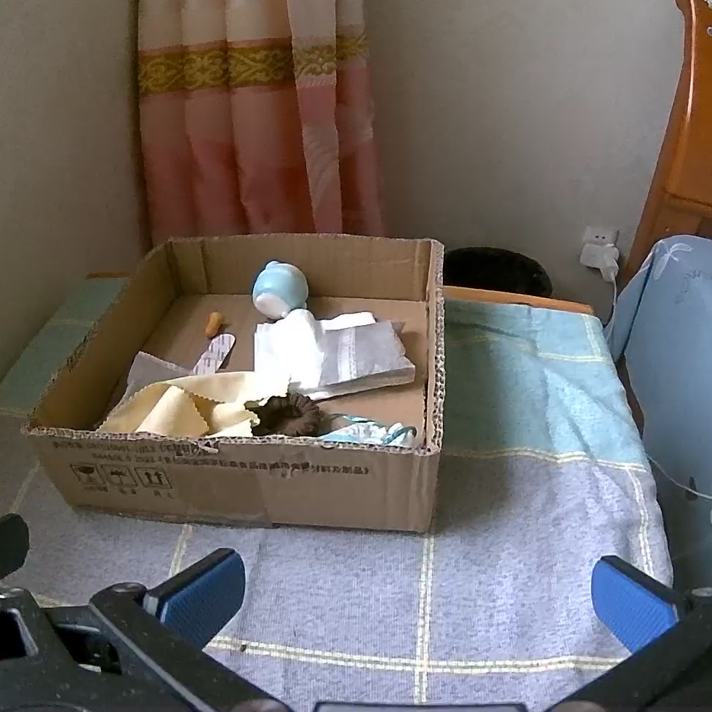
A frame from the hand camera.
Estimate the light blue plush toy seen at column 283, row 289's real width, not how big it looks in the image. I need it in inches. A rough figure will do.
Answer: Approximately 2 in
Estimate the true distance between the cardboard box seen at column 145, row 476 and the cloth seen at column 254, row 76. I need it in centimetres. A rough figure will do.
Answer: Approximately 59 cm
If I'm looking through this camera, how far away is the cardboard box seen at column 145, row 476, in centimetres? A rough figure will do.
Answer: Approximately 29 cm
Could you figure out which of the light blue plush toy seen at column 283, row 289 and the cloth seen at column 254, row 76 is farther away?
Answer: The cloth
